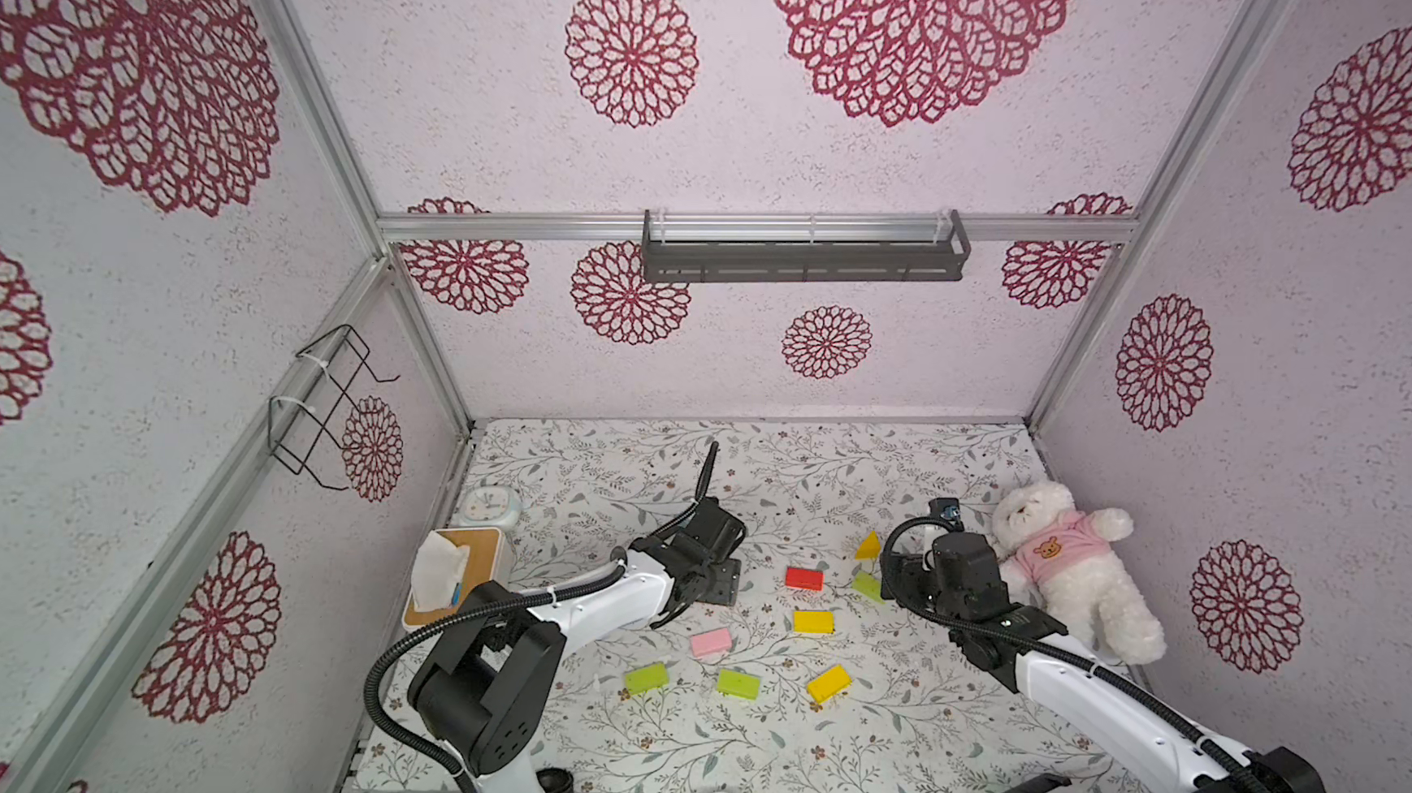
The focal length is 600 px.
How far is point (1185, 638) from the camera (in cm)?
89.2
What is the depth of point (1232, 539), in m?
0.81
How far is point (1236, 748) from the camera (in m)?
0.45
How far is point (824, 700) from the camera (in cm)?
87.3
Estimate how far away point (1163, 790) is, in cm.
46.5
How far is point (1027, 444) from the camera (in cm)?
121.4
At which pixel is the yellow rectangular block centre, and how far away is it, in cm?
(803, 621), 96.5 cm
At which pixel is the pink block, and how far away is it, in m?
(710, 641), 0.929 m
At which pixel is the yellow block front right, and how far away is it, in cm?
(832, 682), 89.3 cm
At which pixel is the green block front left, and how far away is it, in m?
(656, 675), 0.904 m
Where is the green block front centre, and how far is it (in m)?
(730, 683), 0.894 m
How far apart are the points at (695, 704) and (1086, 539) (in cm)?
64.2
